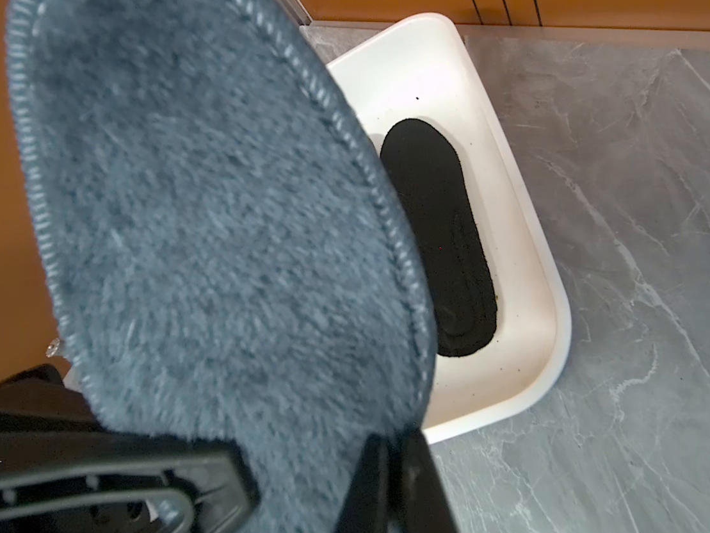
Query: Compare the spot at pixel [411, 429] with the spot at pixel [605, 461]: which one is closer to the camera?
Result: The spot at pixel [411, 429].
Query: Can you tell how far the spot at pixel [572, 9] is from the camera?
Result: Around 389 mm.
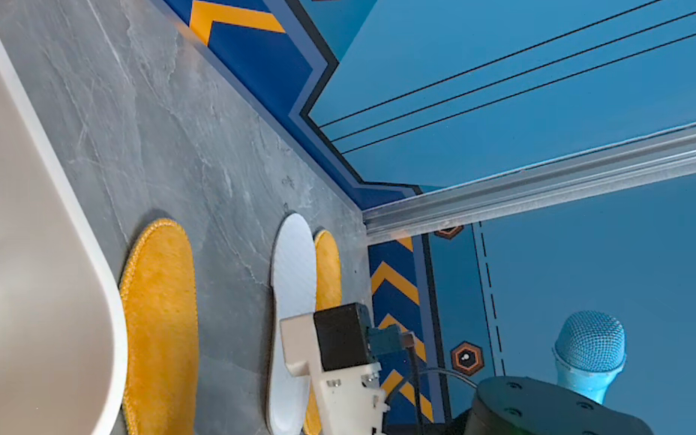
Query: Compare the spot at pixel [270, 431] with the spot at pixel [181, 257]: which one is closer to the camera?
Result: The spot at pixel [181, 257].
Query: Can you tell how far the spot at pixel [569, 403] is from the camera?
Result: Around 253 mm.
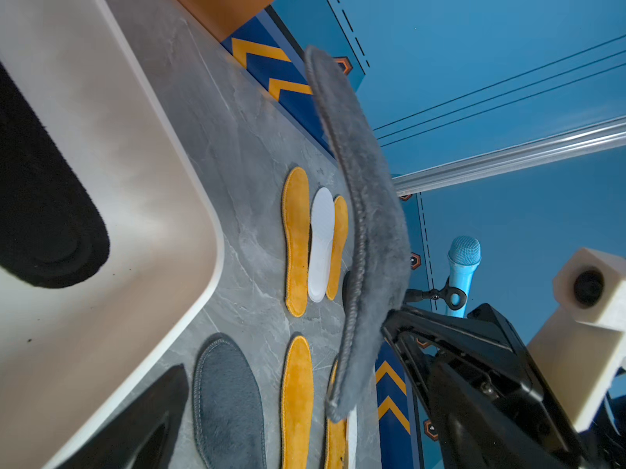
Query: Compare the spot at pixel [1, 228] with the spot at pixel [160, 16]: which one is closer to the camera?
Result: The spot at pixel [1, 228].
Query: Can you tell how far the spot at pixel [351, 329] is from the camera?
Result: Around 142 mm.
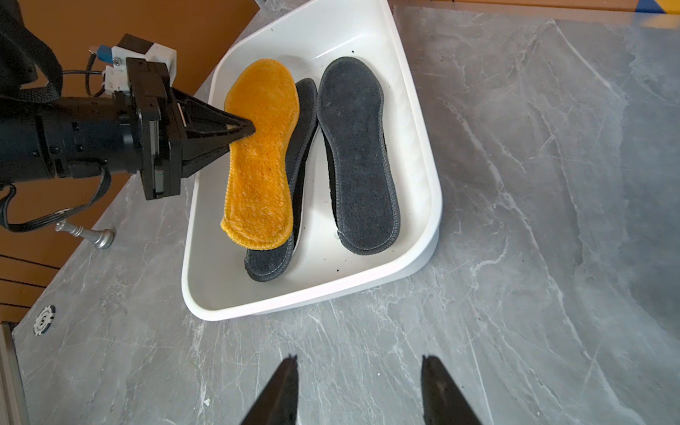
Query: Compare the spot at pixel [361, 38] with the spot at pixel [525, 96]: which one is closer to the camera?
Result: The spot at pixel [525, 96].
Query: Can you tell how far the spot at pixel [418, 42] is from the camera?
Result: Around 388 mm.
